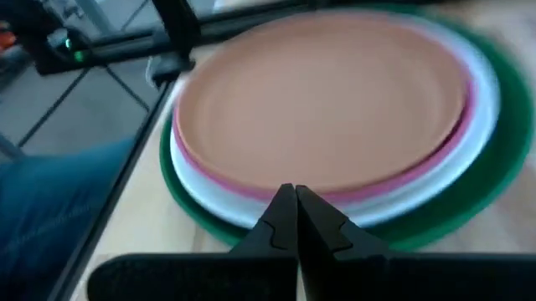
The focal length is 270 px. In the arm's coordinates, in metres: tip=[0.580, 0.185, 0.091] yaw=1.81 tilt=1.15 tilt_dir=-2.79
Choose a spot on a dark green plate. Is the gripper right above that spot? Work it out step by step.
Dark green plate: at (438, 217)
Where the gripper would land: (312, 242)
Error right in the picture ~ 0.064 m
Error up in the picture ~ 0.008 m
Picture right, in the arm's axes = (cos(yaw), sin(yaw)) = (cos(1.81), sin(1.81)) = (-0.237, 0.972)
Picture up, in the arm's axes = (-sin(yaw), cos(yaw)) = (-0.972, -0.237)
Move = error right * picture right + error up * picture up = 0.064 * (-0.237, 0.972) + 0.008 * (-0.972, -0.237) = (-0.023, 0.060) m
Goal = tip + move = (0.580, 0.185) + (-0.023, 0.060) = (0.557, 0.245) m
Distance to move = sqrt((-0.023)**2 + 0.060**2) = 0.064 m
Lined up (within 0.02 m)? 0.064 >= 0.02, so no
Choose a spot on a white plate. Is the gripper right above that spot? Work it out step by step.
White plate: at (239, 209)
Where the gripper would land: (312, 242)
Error right in the picture ~ -0.040 m
Error up in the picture ~ 0.022 m
Picture right, in the arm's axes = (cos(yaw), sin(yaw)) = (cos(1.81), sin(1.81)) = (-0.237, 0.972)
Picture up, in the arm's axes = (-sin(yaw), cos(yaw)) = (-0.972, -0.237)
Move = error right * picture right + error up * picture up = -0.040 * (-0.237, 0.972) + 0.022 * (-0.972, -0.237) = (-0.012, -0.044) m
Goal = tip + move = (0.580, 0.185) + (-0.012, -0.044) = (0.568, 0.141) m
Distance to move = sqrt((-0.012)**2 + (-0.044)**2) = 0.046 m
Lined up (within 0.02 m)? 0.046 >= 0.02, so no
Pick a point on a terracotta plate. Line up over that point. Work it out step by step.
Terracotta plate: at (321, 105)
Where the gripper would land: (312, 242)
Error right in the picture ~ 0.018 m
Error up in the picture ~ 0.105 m
Picture right, in the arm's axes = (cos(yaw), sin(yaw)) = (cos(1.81), sin(1.81)) = (-0.237, 0.972)
Picture up, in the arm's axes = (-sin(yaw), cos(yaw)) = (-0.972, -0.237)
Move = error right * picture right + error up * picture up = 0.018 * (-0.237, 0.972) + 0.105 * (-0.972, -0.237) = (-0.106, -0.007) m
Goal = tip + move = (0.580, 0.185) + (-0.106, -0.007) = (0.474, 0.178) m
Distance to move = sqrt((-0.106)**2 + (-0.007)**2) = 0.106 m
Lined up to begin with (within 0.02 m)? 0.106 >= 0.02, so no
